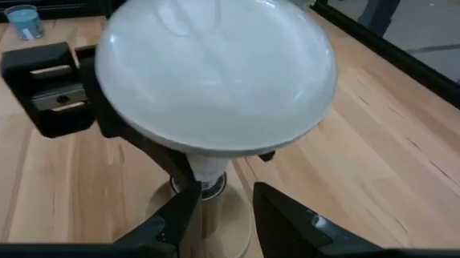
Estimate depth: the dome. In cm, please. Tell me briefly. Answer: Close to 9.0 cm.
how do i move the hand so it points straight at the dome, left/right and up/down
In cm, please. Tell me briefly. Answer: 0.7 cm left and 5.0 cm up, roughly.
